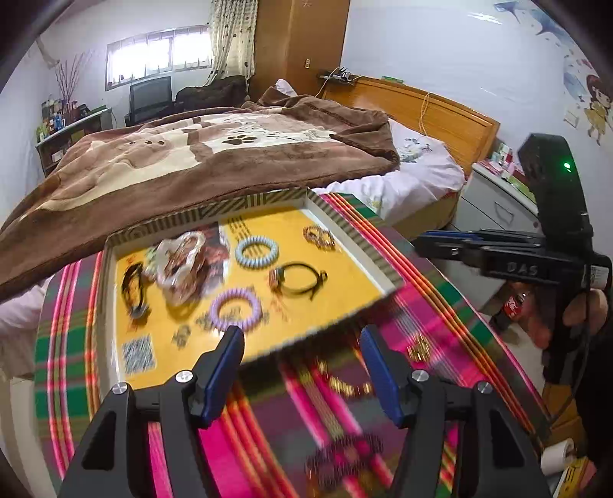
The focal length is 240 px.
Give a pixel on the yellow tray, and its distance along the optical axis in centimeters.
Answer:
(345,230), 32.2 centimeters

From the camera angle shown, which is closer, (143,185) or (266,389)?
(266,389)

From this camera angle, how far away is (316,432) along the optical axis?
0.163 meters

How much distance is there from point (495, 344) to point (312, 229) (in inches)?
12.60

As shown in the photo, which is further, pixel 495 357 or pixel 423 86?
pixel 423 86

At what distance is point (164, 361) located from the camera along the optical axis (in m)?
0.183

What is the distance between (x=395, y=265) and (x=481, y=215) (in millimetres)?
795

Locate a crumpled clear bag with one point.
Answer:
(180, 264)

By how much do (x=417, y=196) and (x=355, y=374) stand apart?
683 mm

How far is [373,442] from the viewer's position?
0.157m

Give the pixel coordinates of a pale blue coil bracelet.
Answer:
[256, 252]

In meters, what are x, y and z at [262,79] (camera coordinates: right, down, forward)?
(-0.401, -1.790, 1.673)

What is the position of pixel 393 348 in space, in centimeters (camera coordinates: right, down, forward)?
(9.4, 8.5, 22.7)

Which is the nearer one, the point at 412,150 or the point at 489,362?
the point at 489,362

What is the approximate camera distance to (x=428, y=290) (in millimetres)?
293

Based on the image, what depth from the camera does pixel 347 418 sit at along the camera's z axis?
0.569ft

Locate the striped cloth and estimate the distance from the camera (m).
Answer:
[433, 276], 0.313 m

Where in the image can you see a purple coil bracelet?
(235, 308)

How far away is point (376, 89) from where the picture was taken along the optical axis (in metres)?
1.291

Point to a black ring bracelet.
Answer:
(300, 279)

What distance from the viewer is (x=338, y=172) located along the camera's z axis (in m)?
0.667

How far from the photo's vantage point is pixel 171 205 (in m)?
0.437

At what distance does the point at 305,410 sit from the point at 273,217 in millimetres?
277
